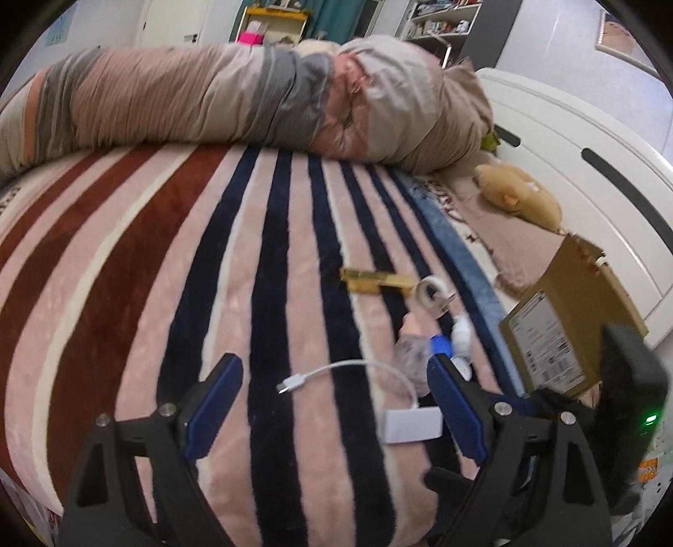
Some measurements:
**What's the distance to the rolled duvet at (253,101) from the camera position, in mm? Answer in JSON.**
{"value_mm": 383}

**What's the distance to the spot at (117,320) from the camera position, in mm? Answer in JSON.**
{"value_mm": 163}

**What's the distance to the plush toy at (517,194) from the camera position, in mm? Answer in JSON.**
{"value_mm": 440}

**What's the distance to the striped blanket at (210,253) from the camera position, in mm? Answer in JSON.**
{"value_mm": 252}

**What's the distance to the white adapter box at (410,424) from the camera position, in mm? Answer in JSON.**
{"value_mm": 177}

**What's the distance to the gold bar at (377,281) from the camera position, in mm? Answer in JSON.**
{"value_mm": 279}

